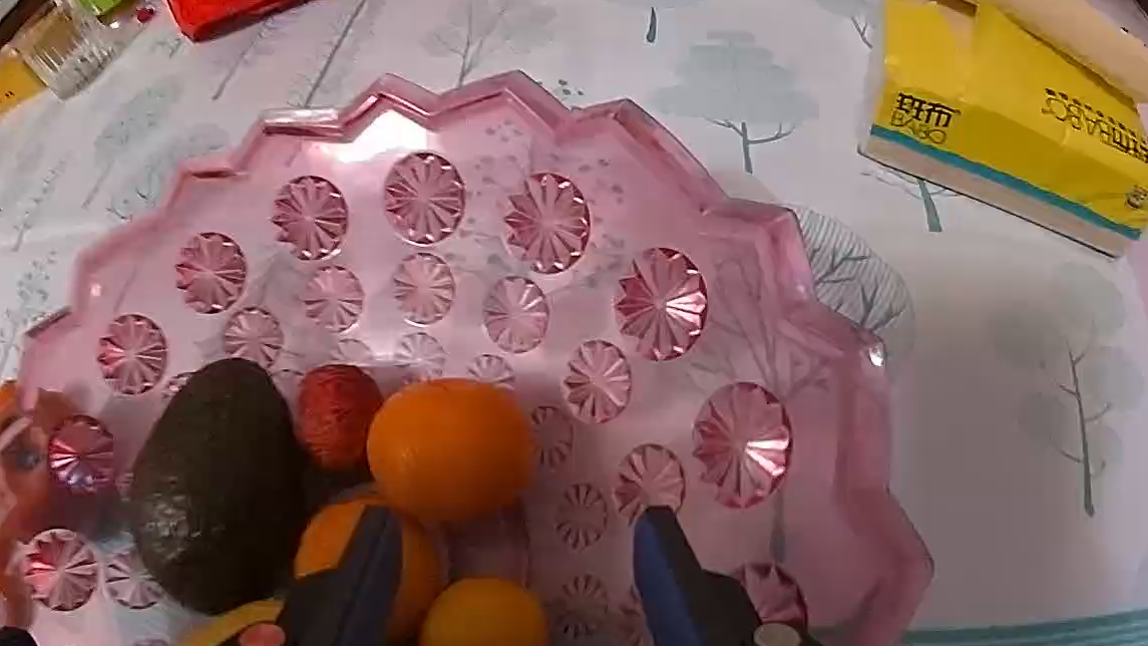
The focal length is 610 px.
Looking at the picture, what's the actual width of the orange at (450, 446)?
Approximately 4.4 cm
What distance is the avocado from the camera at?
Approximately 15.1 cm
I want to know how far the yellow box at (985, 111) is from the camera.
Approximately 15.8 cm
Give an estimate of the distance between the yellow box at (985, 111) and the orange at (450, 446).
Approximately 21.5 cm
